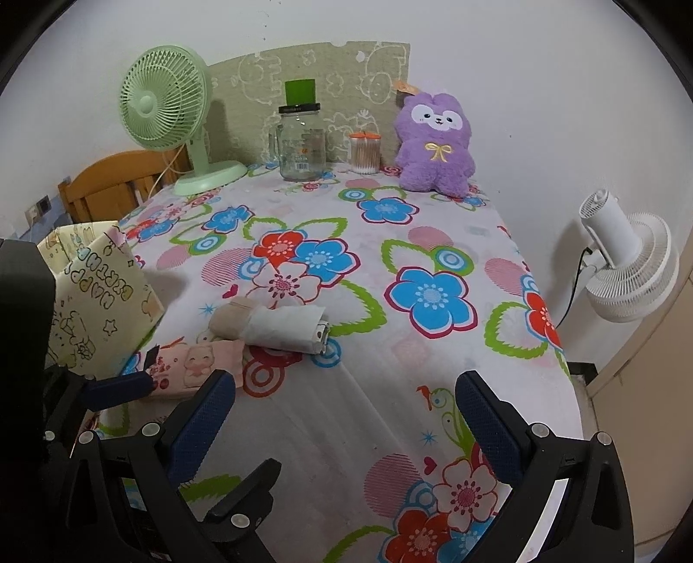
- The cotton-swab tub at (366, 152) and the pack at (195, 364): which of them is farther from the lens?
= cotton-swab tub
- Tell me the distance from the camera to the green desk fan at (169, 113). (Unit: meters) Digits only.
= 0.294
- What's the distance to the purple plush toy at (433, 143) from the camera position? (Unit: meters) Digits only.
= 0.361
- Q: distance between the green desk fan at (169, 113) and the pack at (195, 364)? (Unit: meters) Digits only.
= 0.424
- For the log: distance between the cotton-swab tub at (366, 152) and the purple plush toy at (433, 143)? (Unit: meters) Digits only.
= 0.131
